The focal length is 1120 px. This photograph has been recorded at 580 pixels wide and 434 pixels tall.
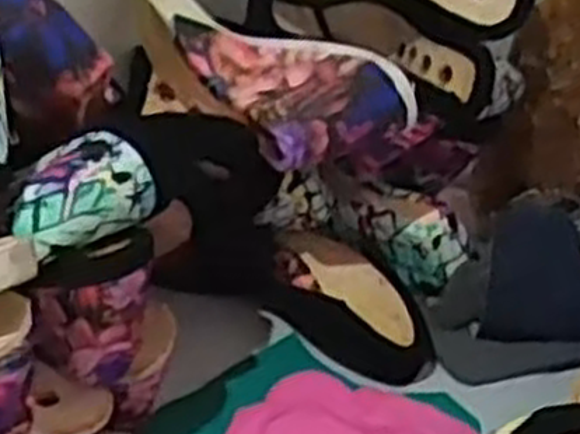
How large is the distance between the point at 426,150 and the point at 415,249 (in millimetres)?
84

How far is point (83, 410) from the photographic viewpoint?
63.2 centimetres

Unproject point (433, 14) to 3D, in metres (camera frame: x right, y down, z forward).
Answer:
(0.103, -0.146, 0.815)

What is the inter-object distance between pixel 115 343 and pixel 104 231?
6.7 cm

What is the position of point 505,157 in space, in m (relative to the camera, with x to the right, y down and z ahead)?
(0.172, -0.048, 0.908)

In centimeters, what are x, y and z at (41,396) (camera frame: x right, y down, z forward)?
(-14.4, 10.4, 64.0)

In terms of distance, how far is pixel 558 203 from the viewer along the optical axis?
86.4cm

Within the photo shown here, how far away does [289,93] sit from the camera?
0.714m

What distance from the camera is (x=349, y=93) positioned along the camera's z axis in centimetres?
70.8

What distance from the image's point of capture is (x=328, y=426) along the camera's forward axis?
73.2cm

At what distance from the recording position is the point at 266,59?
0.742 m

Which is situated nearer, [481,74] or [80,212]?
[80,212]

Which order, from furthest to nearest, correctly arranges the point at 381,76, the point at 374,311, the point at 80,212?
1. the point at 374,311
2. the point at 381,76
3. the point at 80,212

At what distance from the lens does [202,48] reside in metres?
0.759

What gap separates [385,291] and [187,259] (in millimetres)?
156

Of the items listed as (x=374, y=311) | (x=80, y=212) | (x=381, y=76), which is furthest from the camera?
(x=374, y=311)

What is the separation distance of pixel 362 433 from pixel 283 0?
347 millimetres

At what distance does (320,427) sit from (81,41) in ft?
0.952

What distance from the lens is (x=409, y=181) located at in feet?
2.808

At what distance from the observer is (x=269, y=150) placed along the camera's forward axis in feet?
2.331

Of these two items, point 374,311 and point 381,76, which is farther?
point 374,311

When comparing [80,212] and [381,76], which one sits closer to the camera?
[80,212]

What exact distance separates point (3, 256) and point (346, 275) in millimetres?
341
